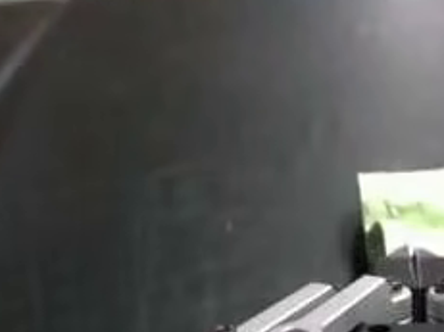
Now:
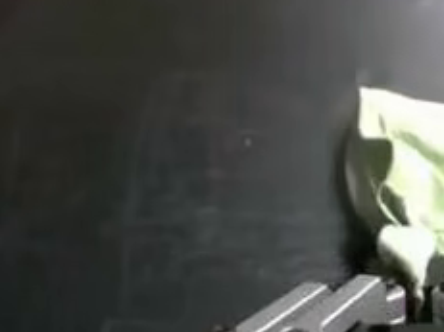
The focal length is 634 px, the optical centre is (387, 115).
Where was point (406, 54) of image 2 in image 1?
[356, 90]
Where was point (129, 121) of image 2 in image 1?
[126, 234]
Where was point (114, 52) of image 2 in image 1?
[95, 168]
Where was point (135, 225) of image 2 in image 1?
out of view
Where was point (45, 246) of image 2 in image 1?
out of view
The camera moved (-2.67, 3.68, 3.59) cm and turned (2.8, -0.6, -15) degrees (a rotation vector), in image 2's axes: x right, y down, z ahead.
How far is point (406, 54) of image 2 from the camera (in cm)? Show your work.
Match in image 1: (356, 90)
Lens distortion: small
With the camera's turn undone = (356, 90) rotated by (-2.8, 0.6, 15) degrees = (366, 114)
Disparity in y = 114 - 54 = 60 px
Pixels from centre = 114 - 115 = -1 px
Depth = (focal length × move down - pixels from centre × move ahead) / disparity = (634 × 3.68 - (-1) × 3.59) / 60 = (2333.12 - (-3.59)) / 60 = 2336.71 / 60 = 38.9 cm
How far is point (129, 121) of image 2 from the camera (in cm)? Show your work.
Match in image 1: (126, 234)
Lens distortion: small
With the camera's turn undone = (126, 234) rotated by (-2.8, 0.6, 15) degrees = (106, 194)
Disparity in y = 194 - 121 = 73 px
Pixels from centre = 194 - 115 = 79 px
Depth = (focal length × move down - pixels from centre × move ahead) / disparity = (634 × 3.68 - 79 × 3.59) / 73 = (2333.12 - 283.61) / 73 = 2049.51 / 73 = 28.1 cm
